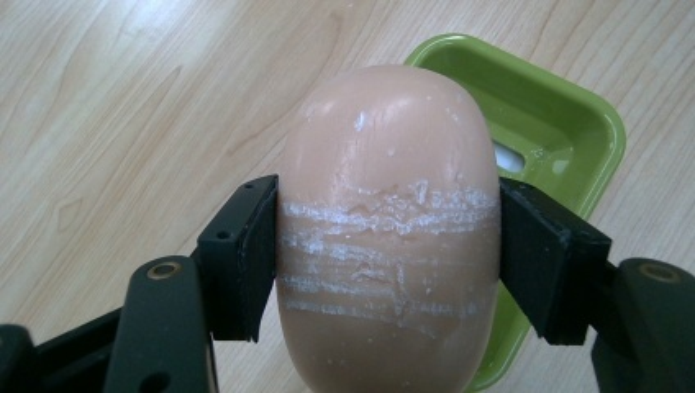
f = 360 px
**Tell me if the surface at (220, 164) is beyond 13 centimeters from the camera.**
yes

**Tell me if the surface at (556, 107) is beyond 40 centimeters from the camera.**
no

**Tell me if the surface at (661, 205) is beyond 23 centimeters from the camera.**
no

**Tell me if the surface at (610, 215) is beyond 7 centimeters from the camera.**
yes

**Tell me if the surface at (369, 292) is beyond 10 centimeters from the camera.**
no

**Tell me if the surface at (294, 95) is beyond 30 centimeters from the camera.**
no

